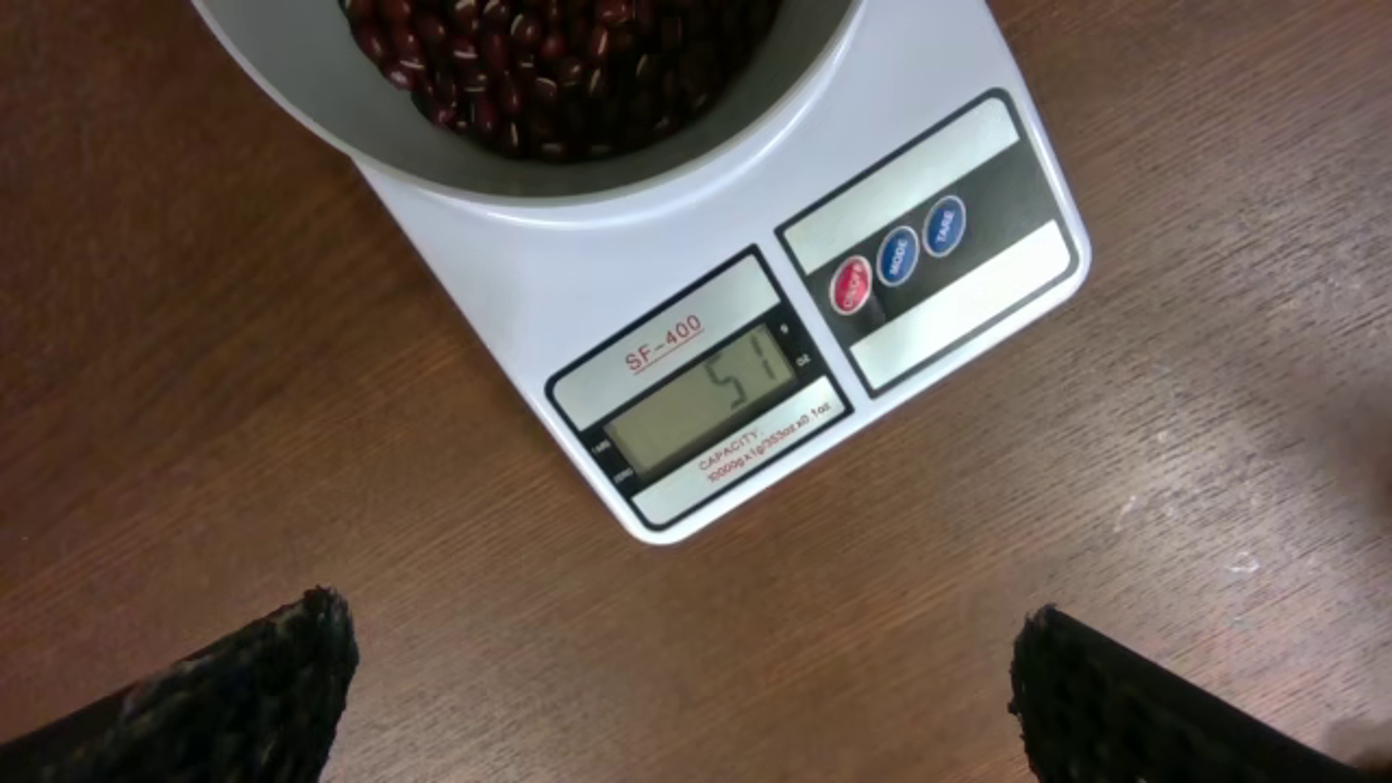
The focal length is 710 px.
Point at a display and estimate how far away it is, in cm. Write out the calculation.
Location: (707, 399)
Endpoints: (622, 453), (779, 351)
Span in the image = sqrt((779 - 622)^2 + (453 - 351)^2) = 187 px
Real span: about 5.2 cm
Distance from the camera = focal length * real span / span in the image = 710 * 5.2 / 187 = 19.7 cm
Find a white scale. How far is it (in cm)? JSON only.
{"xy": [718, 312], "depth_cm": 18.9}
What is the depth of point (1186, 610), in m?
0.23
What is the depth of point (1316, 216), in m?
0.21
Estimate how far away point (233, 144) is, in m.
0.20
